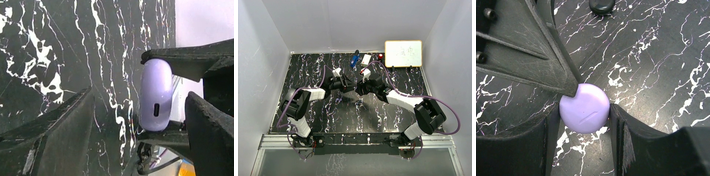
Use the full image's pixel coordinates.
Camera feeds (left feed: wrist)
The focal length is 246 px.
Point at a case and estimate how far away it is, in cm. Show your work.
Position in the image: (156, 93)
Edge pixels: (154, 131), (158, 58)
Size in the image = sqrt((158 - 154)^2 + (131 - 58)^2) = 73 px
Real size ≈ 4.6 cm
Distance = focal length * real size / size in the image = 246 * 4.6 / 73 = 15.5 cm
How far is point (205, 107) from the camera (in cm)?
11.5
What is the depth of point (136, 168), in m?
0.489
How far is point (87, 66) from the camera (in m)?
0.287
